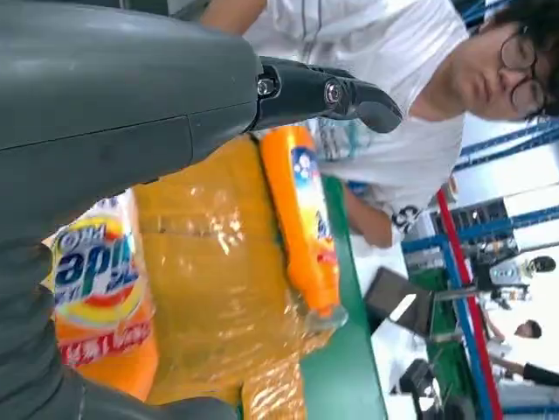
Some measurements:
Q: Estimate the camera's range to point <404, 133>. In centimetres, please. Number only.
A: 71.2
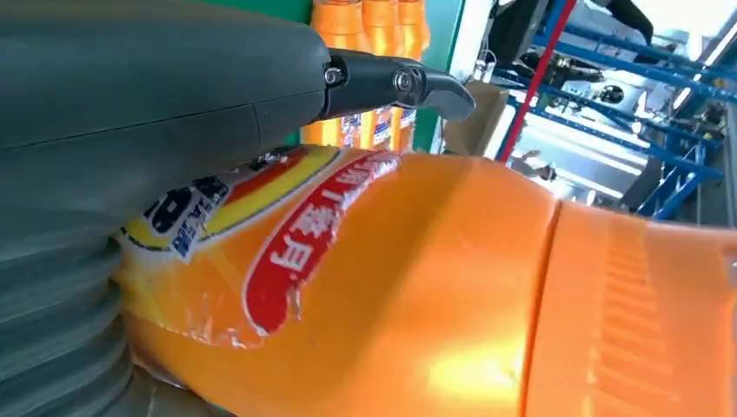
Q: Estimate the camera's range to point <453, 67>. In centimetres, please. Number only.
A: 92.9
